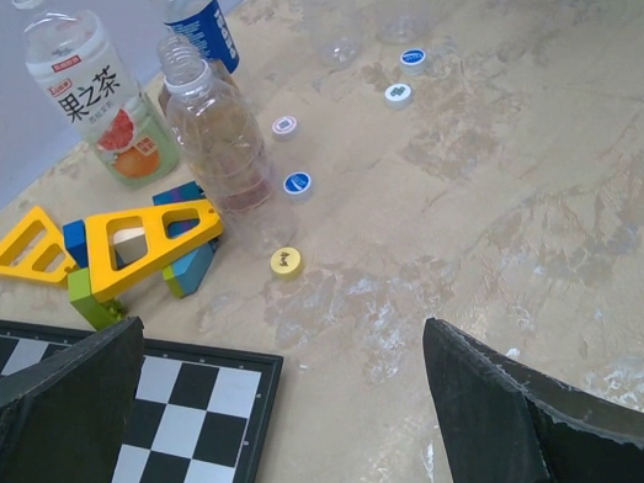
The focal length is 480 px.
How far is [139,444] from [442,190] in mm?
342

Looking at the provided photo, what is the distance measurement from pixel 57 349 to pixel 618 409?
457 mm

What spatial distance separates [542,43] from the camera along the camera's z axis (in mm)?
551

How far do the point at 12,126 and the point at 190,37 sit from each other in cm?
28.8

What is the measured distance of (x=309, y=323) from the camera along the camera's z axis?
0.411 m

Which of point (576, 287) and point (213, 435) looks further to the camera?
point (576, 287)

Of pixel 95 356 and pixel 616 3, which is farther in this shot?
pixel 616 3

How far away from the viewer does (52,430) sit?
92mm

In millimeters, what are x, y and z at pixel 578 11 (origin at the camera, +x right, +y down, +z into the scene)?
(300, -269, 570)

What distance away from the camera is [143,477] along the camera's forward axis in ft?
1.127

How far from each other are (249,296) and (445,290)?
6.84 inches

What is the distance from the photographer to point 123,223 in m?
0.460

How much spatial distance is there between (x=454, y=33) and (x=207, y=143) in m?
0.401

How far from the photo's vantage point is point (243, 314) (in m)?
0.430

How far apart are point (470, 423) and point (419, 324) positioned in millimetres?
290

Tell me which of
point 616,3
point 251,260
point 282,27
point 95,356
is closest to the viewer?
point 95,356

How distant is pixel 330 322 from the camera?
40.8cm

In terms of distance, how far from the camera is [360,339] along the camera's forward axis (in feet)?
1.291

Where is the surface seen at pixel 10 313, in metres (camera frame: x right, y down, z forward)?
(-0.329, 0.076, 0.492)

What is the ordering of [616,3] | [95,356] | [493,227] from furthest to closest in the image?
[616,3], [493,227], [95,356]

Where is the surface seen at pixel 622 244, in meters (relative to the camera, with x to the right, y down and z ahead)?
(0.244, 0.003, 0.393)

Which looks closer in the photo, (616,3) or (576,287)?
(576,287)

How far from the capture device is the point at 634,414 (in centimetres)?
7.7
